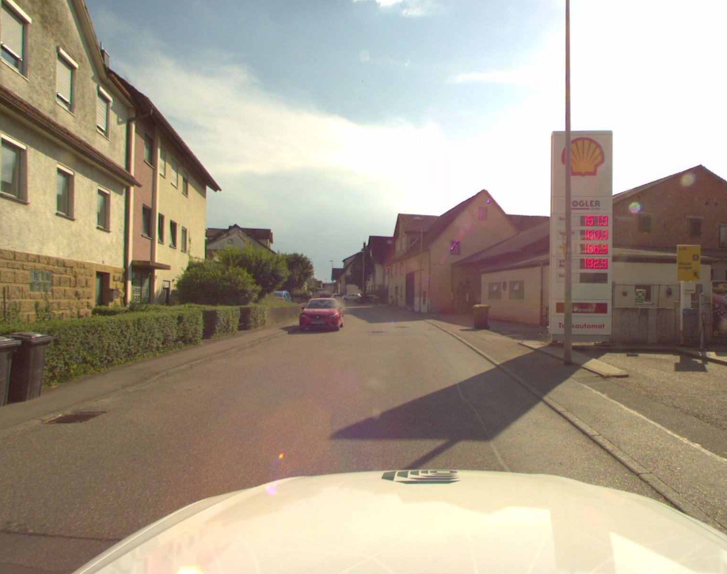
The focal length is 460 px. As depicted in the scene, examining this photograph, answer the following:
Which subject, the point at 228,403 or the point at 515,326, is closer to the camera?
the point at 228,403

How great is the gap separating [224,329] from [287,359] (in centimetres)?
565

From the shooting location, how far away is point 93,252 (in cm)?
1396

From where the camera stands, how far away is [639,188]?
31.9 m

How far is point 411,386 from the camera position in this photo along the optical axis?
7.66m

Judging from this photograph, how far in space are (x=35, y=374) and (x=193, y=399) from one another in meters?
2.14

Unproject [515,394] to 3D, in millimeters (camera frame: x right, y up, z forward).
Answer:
(2303, -1607, 6698)

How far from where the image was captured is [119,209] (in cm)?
1577

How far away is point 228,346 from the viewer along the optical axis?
1368 cm

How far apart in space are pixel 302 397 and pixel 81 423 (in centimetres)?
277

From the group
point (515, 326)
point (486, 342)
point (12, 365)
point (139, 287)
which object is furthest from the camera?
point (515, 326)

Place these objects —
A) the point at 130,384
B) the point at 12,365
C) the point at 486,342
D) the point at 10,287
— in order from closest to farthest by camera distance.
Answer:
1. the point at 12,365
2. the point at 130,384
3. the point at 10,287
4. the point at 486,342

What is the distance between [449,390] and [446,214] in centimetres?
4491

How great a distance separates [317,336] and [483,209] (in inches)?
1079

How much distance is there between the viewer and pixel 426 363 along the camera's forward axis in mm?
10209

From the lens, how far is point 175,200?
2219 cm

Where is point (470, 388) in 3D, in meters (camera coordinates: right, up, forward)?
(1.75, -1.62, 7.24)

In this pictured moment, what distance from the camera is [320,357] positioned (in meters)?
11.8

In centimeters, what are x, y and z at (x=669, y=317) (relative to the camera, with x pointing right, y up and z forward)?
(915, -89, 1281)

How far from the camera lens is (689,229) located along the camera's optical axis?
94.2 ft

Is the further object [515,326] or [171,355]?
[515,326]

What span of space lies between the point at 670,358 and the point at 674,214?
23534 millimetres

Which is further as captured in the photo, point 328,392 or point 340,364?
point 340,364
